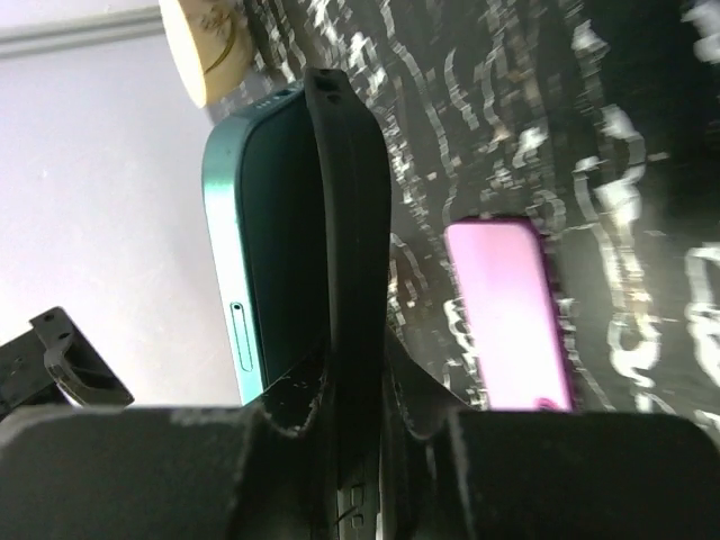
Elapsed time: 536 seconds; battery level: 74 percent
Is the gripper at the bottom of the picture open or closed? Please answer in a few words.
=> Closed around a black object.
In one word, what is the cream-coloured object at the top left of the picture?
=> Cup
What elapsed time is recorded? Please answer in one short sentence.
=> The recorded elapsed time is 536 seconds.
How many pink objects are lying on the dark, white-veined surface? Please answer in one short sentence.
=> There is one pink object on the surface.
Report the depth value at the spot at pixel (x=676, y=315). Tell me briefly.
=> I'd say 17.2 centimetres.
Which is closer to the camera if you compare the spot at pixel (x=538, y=87) and the black phone case at (x=351, y=225)? Tell me briefly.
=> The black phone case at (x=351, y=225) is in front.
